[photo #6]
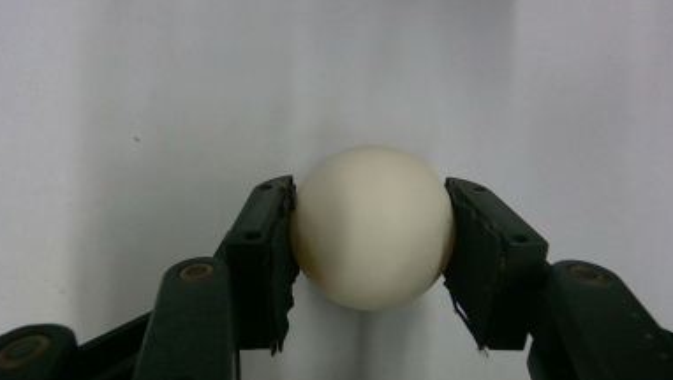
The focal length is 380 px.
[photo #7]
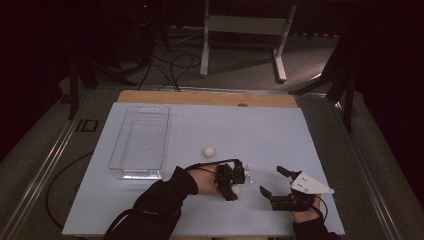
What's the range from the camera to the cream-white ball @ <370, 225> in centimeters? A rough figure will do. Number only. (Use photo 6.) 7
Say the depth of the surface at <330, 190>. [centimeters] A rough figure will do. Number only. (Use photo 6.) 8
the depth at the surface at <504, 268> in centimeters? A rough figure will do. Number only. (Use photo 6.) 7
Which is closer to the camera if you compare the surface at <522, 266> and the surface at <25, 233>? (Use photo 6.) surface at <522, 266>
